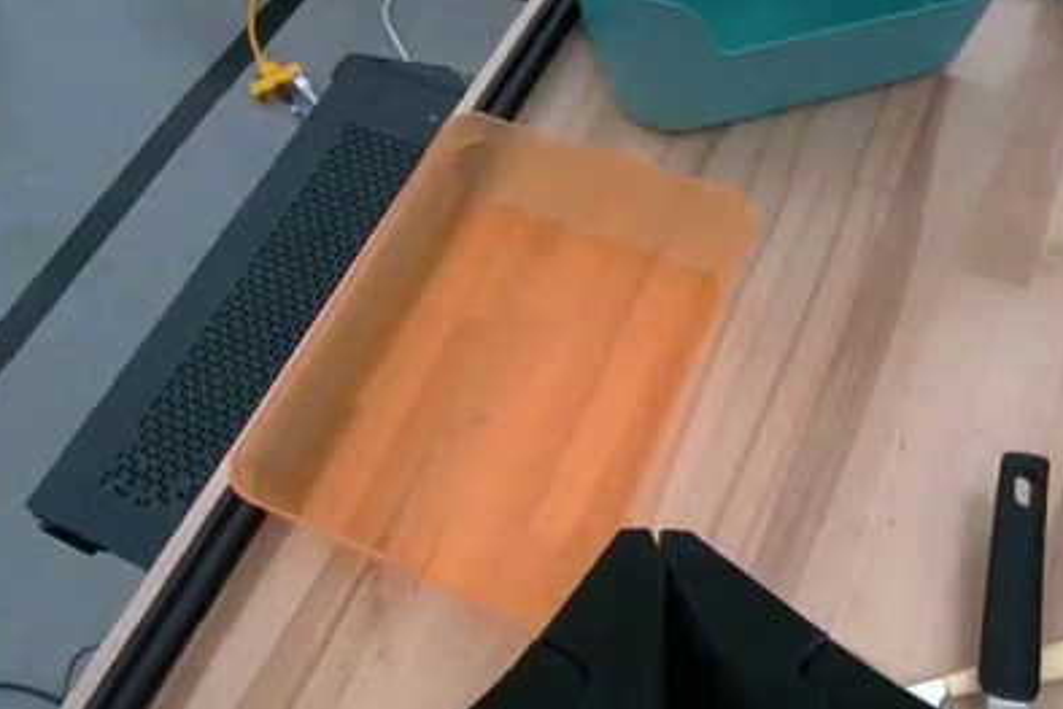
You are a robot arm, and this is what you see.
lens-to-orange tray near (x=454, y=435) distance - 489 mm.
the orange tray near (x=454, y=435) measured width - 192 mm.
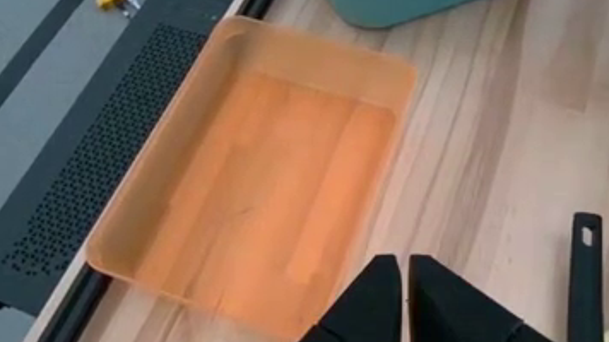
lens-to-orange tray near (x=240, y=206) distance - 491 mm.
